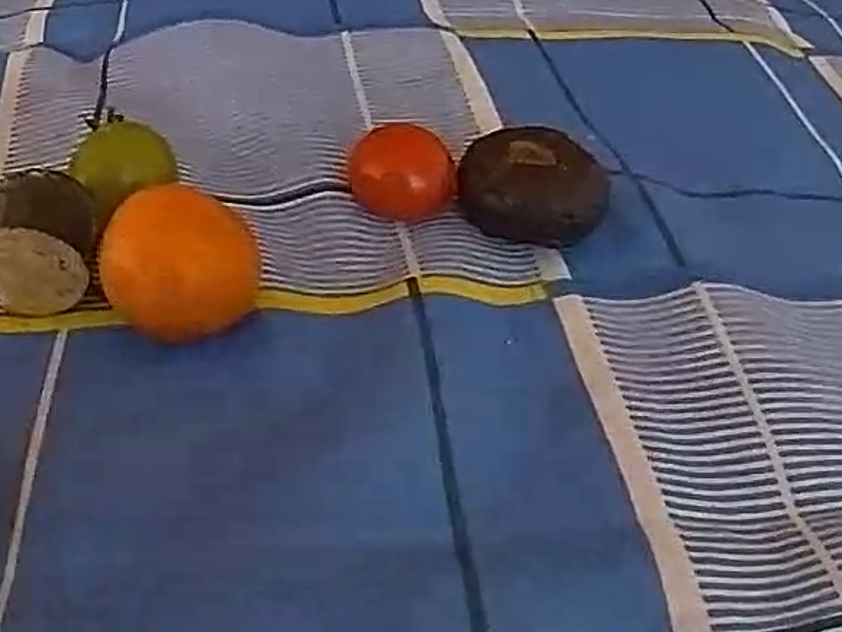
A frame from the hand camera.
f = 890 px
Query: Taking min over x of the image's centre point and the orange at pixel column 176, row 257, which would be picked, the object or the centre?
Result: the object
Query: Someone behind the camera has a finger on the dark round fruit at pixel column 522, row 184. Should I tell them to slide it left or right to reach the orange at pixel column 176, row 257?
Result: left
